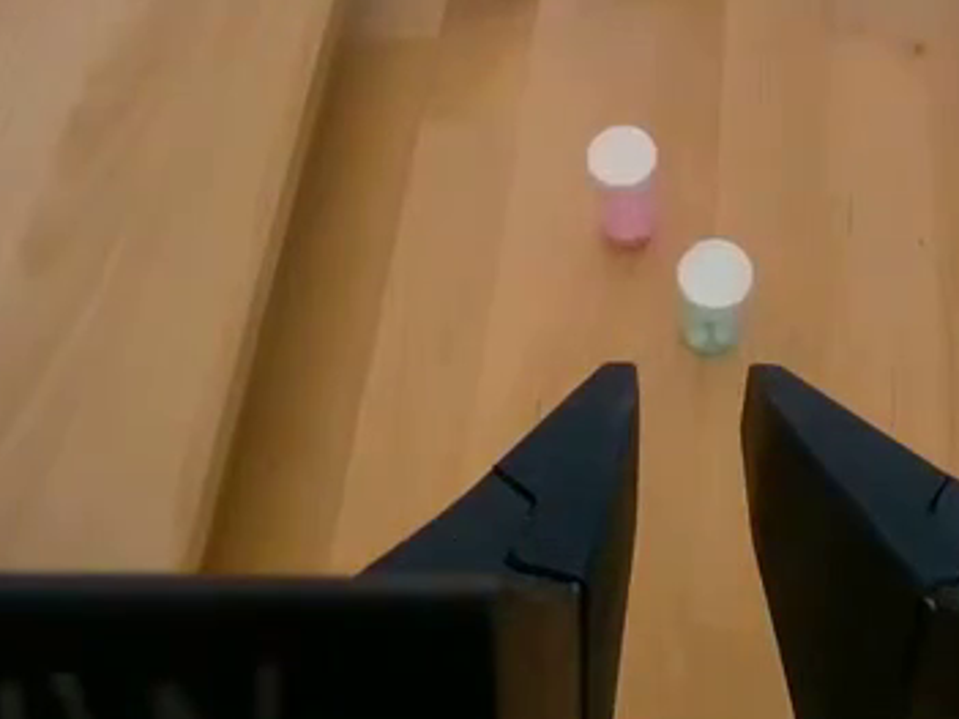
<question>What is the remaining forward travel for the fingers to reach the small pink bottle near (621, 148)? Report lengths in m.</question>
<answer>0.234 m</answer>
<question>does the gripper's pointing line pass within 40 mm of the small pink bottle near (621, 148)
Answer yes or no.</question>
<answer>Yes</answer>
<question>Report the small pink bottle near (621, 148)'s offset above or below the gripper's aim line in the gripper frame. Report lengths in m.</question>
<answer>0.022 m down</answer>
